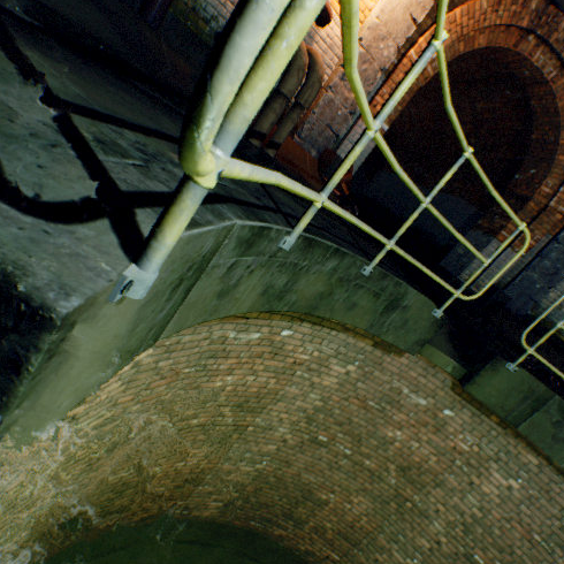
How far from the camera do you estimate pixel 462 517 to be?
545 centimetres

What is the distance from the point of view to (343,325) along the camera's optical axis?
4444 millimetres

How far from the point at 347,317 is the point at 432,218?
8912 mm

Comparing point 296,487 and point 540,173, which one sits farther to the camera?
point 540,173

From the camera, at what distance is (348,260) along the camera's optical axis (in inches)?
124

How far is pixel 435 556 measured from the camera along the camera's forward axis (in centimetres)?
562

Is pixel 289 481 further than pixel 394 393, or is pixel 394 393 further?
pixel 289 481

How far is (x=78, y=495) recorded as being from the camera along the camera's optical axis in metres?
3.64

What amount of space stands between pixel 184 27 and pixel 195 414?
4442 millimetres

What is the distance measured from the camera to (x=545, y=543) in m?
5.01

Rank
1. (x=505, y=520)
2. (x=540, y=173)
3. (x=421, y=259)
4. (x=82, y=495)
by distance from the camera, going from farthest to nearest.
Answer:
(x=421, y=259), (x=540, y=173), (x=505, y=520), (x=82, y=495)

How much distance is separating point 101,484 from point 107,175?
13.1ft

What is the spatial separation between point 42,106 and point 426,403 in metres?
5.55

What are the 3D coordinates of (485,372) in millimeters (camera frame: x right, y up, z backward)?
(2695, -1207, -4729)

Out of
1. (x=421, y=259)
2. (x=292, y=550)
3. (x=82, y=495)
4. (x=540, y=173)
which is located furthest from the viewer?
(x=421, y=259)

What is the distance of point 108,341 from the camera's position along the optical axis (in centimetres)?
106

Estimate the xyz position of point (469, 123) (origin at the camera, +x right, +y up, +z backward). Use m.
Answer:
(5.65, 4.73, -11.15)

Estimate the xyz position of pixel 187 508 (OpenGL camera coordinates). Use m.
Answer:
(-1.46, -3.51, -5.57)

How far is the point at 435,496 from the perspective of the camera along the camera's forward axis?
18.4 ft

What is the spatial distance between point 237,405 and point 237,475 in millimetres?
1752

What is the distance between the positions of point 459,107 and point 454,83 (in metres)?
0.75

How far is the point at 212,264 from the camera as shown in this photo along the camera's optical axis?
5.35 ft
